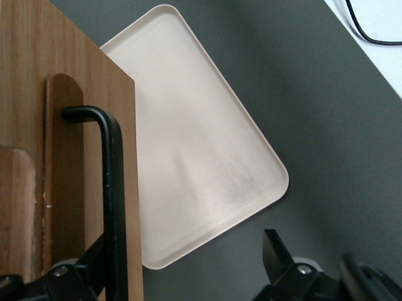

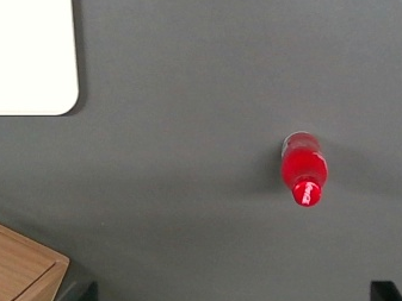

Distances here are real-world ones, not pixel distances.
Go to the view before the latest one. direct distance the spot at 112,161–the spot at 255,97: 297 millimeters
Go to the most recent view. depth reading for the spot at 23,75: 659 millimeters
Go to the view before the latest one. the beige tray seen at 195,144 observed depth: 392 millimeters
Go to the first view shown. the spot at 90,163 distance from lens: 166 millimeters
